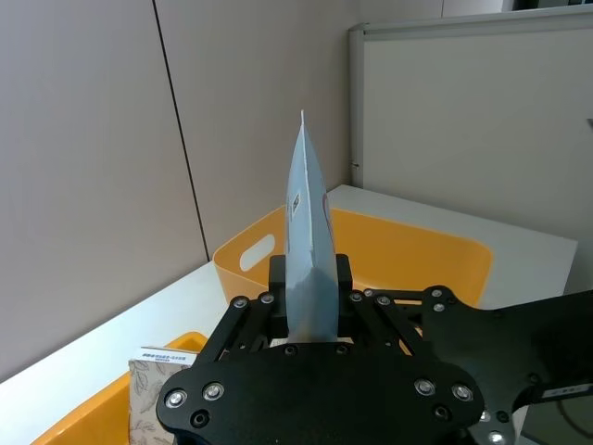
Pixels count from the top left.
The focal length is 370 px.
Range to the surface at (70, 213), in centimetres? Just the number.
46.6

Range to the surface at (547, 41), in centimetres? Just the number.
58.6

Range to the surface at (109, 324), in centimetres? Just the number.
53.2

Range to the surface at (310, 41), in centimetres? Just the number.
74.5

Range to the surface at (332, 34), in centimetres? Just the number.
79.7

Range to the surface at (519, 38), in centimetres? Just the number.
60.7

